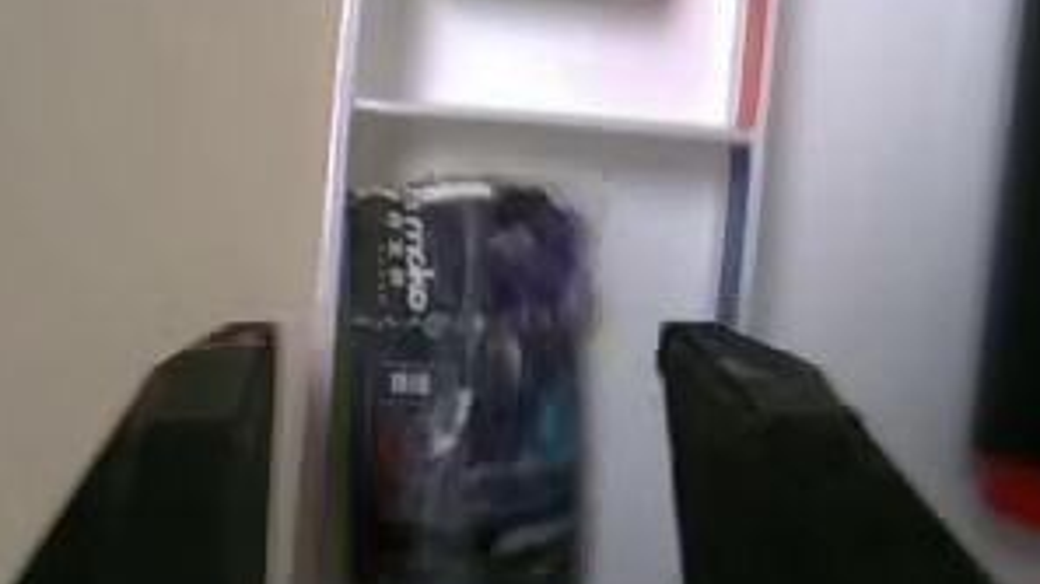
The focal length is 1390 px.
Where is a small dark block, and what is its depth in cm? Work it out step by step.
Position in the image: (463, 421)
Endpoints: (344, 421), (583, 421)
Span in pixels = 583 - 344 = 239 px
True span ≈ 2.2 cm
Distance from the camera = focal length × true span / span in pixels = 1390 × 2.2 / 239 = 12.8 cm
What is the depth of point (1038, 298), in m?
0.122
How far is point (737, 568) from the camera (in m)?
0.101
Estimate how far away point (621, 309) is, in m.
0.135
